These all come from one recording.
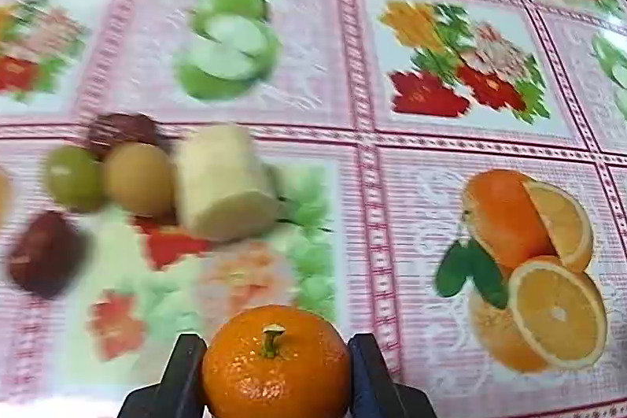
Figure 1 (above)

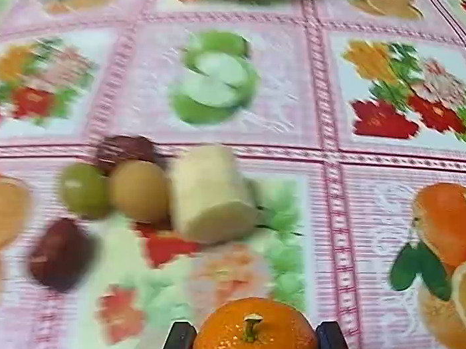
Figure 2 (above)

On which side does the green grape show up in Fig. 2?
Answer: left
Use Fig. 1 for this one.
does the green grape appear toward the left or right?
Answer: left
